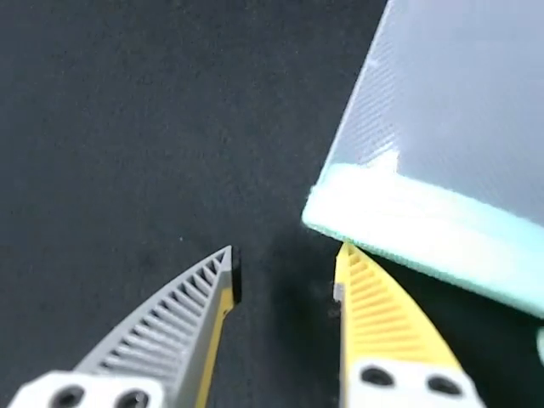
Is the spot at column 491, row 190 at less than 11 inches from the camera?
=> yes
Is the spot at column 383, row 75 set back farther from the camera than the spot at column 72, row 382?
=> yes
What depth would a depth sensor at the camera report for the spot at column 102, row 19? Answer in inches. Tell me briefly.
=> The depth is 8.3 inches.
In this picture, how far from the camera is the spot at column 103, row 177? Answer in inches. Tell me briefly.
=> Maybe 7.1 inches.
What depth would a depth sensor at the camera report for the spot at column 238, row 90? Answer in inches. Tell me briefly.
=> About 6.3 inches.
how far away is the spot at column 102, row 19 from the spot at column 72, row 382
Answer in inches. Tell me briefly.
=> About 7.7 inches, straight-line.
What's the length of the vector from the spot at column 138, row 158 to the spot at column 383, row 75? Answer in inches. Tell me briefly.
=> That's roughly 4.3 inches.
